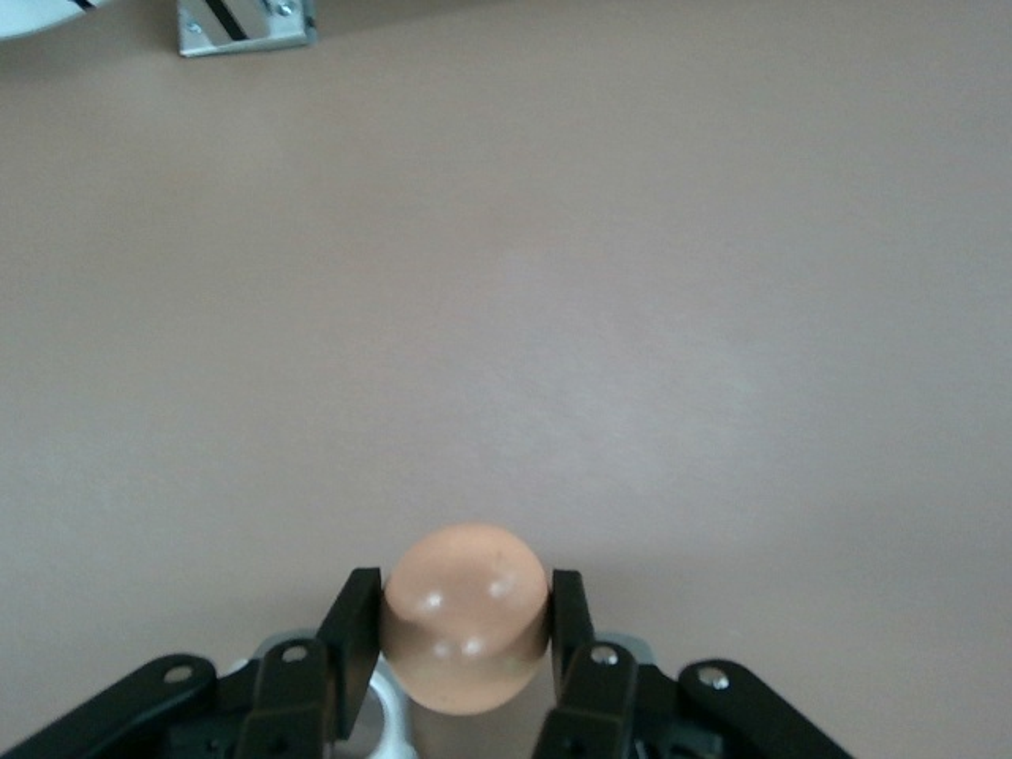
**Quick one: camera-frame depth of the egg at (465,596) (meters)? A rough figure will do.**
0.14m.

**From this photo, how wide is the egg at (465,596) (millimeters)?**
39mm.

